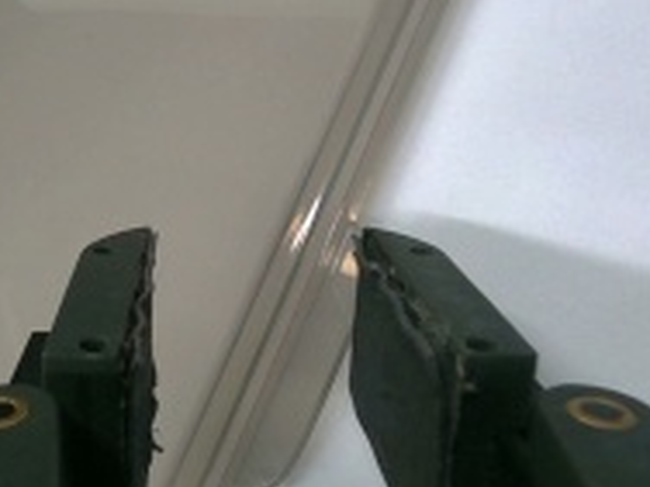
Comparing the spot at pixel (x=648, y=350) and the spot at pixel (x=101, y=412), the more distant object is the spot at pixel (x=648, y=350).
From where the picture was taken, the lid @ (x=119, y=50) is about 19 cm away.
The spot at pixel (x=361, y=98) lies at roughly 13 cm from the camera.
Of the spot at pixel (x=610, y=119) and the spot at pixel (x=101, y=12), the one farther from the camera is the spot at pixel (x=101, y=12).
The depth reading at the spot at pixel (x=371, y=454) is 11 cm.
